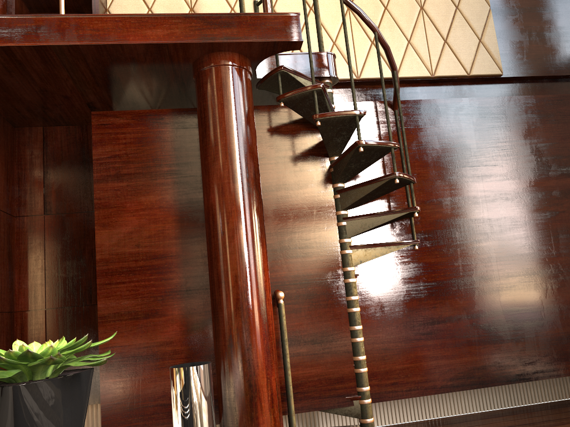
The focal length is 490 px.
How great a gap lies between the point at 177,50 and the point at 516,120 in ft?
7.16

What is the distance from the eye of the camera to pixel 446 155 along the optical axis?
3102 mm

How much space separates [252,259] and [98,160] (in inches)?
43.1

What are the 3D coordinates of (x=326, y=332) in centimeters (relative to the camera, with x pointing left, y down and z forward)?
(-23, 67, 279)

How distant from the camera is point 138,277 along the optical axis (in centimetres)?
270

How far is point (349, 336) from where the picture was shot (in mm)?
2803

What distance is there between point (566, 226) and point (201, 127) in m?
2.35

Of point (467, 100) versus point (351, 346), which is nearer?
point (351, 346)

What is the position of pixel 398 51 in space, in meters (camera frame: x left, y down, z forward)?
(-0.88, -1.26, 3.83)

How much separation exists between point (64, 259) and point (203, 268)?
41.7 inches

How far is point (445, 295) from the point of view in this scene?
9.61ft

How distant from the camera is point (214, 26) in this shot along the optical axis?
252 cm

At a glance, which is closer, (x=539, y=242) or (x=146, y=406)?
(x=146, y=406)

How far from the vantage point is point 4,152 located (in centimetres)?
310

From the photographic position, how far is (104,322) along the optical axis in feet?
8.64

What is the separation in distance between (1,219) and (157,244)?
3.41ft

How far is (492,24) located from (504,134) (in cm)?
134

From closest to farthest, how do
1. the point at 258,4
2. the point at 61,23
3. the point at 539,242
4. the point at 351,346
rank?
the point at 61,23, the point at 351,346, the point at 539,242, the point at 258,4

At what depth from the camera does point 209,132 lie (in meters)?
2.55

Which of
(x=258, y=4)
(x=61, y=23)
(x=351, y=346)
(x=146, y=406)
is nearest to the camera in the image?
(x=61, y=23)

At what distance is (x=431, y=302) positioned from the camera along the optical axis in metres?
2.91

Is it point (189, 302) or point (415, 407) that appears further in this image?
point (415, 407)

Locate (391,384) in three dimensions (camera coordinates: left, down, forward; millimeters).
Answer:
(-602, 966, 2786)
